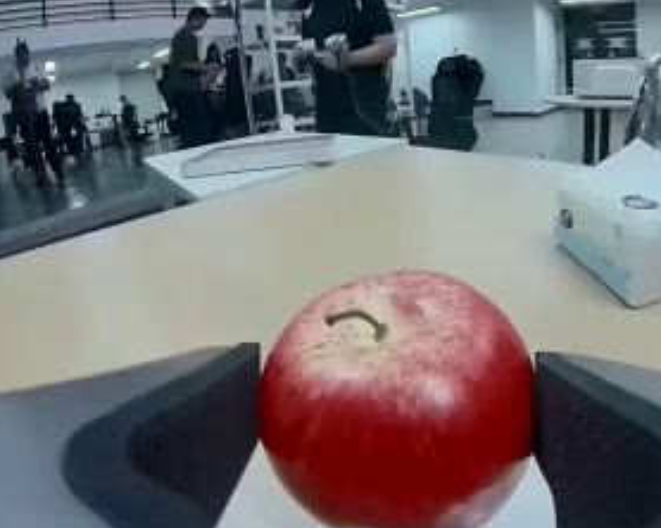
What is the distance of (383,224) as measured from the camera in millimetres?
462

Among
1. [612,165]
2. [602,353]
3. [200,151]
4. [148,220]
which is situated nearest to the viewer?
[602,353]

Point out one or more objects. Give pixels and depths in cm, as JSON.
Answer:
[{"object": "red apple", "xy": [400, 403], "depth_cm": 7.3}]

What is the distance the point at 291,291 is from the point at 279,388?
26.6 centimetres

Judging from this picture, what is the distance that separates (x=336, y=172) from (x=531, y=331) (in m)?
0.587

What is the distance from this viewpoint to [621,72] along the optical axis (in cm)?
151.1

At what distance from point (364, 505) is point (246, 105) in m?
3.835

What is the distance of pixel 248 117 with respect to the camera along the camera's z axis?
11.334 feet

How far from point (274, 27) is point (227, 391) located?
11.306ft

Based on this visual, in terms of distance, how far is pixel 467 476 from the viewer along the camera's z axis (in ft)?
0.254

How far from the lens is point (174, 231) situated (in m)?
0.553

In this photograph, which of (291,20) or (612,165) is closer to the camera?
(612,165)

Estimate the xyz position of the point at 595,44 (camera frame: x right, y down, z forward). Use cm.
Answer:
(378.7, -305.0, 361.8)

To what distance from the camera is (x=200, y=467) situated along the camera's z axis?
0.267 feet

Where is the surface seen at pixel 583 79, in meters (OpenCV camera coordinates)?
(1.600, -1.122, 1.711)

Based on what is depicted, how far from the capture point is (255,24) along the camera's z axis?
3.048 metres

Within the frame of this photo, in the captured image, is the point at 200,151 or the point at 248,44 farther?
the point at 248,44

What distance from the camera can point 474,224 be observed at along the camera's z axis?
1.365ft
